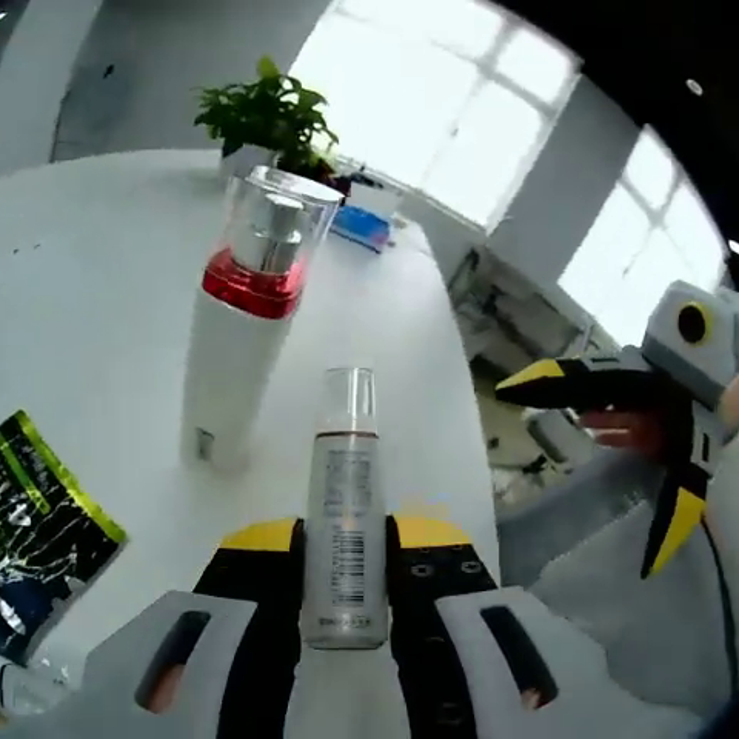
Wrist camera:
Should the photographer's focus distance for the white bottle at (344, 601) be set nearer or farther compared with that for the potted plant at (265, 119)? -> nearer
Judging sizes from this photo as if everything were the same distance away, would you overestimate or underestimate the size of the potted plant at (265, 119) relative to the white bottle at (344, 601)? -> underestimate
